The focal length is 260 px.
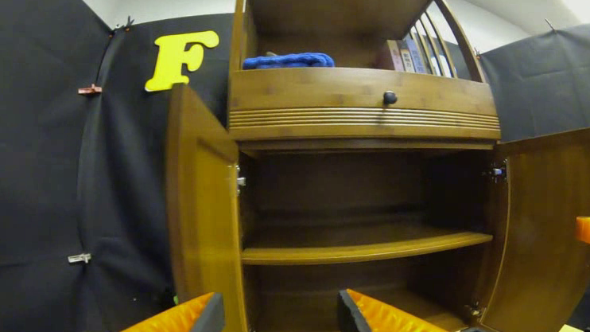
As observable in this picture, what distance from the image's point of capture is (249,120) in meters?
0.434

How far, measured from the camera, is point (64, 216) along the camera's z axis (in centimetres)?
59.6

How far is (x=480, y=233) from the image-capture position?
46.2 centimetres

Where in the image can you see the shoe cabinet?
(364, 115)

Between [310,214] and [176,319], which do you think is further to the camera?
[310,214]

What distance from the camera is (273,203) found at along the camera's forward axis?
2.632 feet

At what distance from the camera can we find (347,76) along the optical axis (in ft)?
1.481

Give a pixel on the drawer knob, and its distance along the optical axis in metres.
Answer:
[390, 97], 0.426 metres

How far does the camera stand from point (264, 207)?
799mm

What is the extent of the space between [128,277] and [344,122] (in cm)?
100.3

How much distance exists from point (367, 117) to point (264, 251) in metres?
0.354

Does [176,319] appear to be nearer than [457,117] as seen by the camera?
Yes

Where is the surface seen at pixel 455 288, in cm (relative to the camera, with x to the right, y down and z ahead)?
(46.0, 38.1, 53.2)

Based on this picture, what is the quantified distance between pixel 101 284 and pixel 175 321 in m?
1.029

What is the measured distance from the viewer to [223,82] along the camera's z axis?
906 millimetres

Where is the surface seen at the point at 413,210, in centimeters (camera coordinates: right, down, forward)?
(41.1, 17.1, 80.3)

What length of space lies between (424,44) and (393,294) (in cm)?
98.9

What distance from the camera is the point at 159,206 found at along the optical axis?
2.689 ft

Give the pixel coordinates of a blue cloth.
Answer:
(288, 61)

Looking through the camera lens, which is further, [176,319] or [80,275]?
[80,275]
